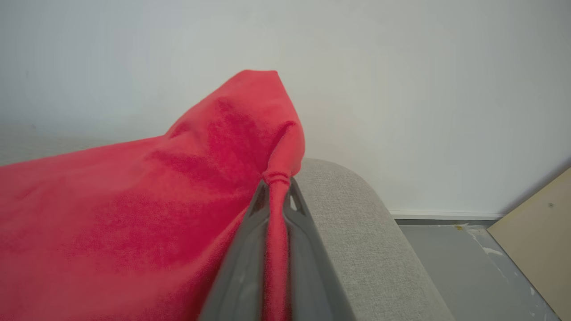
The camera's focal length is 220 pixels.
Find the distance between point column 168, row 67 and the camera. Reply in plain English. In this image, the depth of point column 168, row 67 is roughly 307 mm.
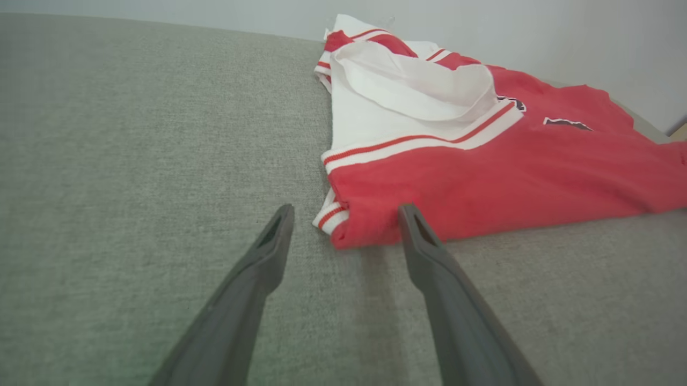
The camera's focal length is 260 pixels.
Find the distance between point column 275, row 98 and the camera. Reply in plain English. In this image, the depth of point column 275, row 98 is roughly 179 mm.
